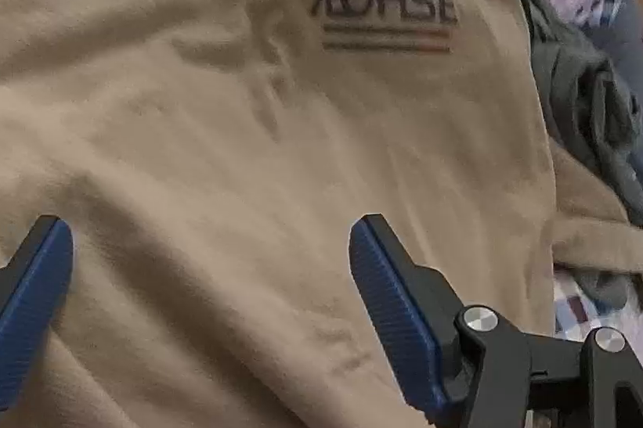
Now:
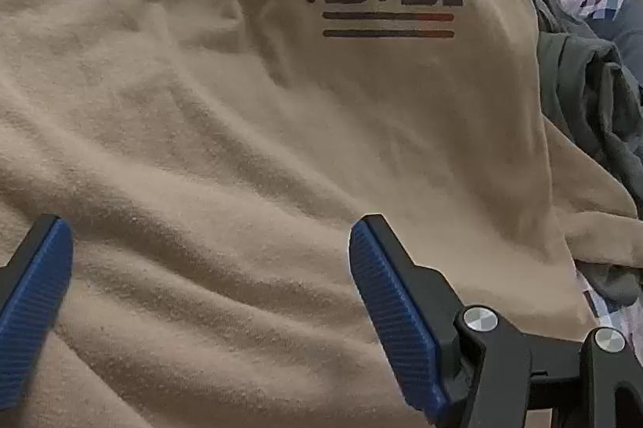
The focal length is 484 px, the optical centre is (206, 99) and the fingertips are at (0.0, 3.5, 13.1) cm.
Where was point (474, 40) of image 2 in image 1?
[469, 55]
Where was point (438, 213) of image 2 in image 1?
[435, 221]
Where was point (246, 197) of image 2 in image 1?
[245, 203]
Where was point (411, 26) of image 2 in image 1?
[409, 41]
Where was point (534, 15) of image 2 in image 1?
[527, 31]
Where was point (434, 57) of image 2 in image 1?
[431, 71]
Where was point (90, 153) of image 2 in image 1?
[93, 161]
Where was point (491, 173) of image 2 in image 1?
[486, 182]
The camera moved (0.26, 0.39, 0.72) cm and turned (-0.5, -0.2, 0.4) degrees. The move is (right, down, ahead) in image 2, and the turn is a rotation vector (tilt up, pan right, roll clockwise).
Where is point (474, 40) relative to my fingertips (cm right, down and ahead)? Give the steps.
Same point in image 1: (469, 55)
Lens distortion: too large to triangulate
Depth ≈ 21.5 cm
Right of the camera ≈ 13.4 cm
Down from the camera ≈ -3.0 cm
From the fingertips = (right, down, depth) − fingertips = (13.4, -3.0, 21.5) − (0.0, 3.5, 13.1) = (13.4, -6.5, 8.4) cm
Is that point where the fingertips would close? no
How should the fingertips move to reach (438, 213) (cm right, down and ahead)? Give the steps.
Same point in image 1: (435, 221)
Lens distortion: too large to triangulate
Depth ≈ 20.1 cm
Right of the camera ≈ 10.7 cm
Down from the camera ≈ 5.3 cm
From the fingertips = (right, down, depth) − fingertips = (10.7, 5.3, 20.1) − (0.0, 3.5, 13.1) = (10.7, 1.8, 7.0) cm
Is that point where the fingertips would close? no
